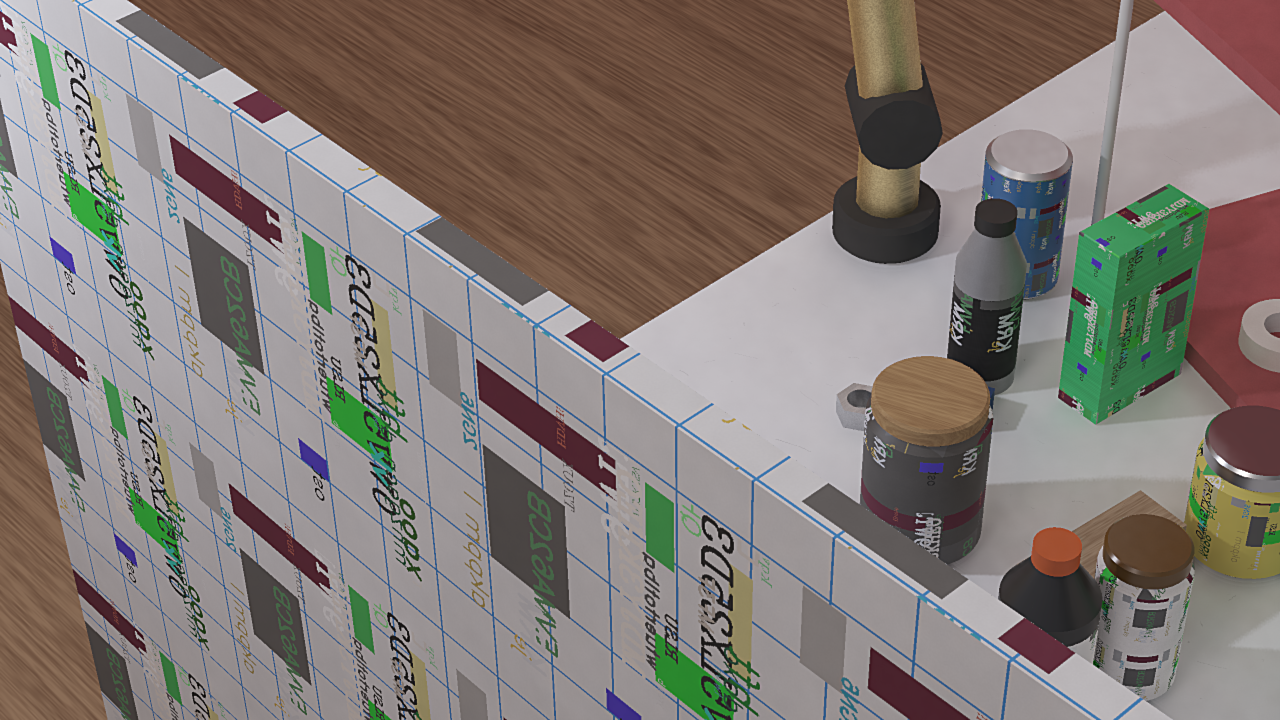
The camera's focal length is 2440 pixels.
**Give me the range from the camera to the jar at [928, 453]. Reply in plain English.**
About 161 centimetres.

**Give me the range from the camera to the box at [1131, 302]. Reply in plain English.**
About 174 centimetres.

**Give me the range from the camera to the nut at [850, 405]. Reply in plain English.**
About 179 centimetres.

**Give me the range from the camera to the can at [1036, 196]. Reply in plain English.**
About 184 centimetres.

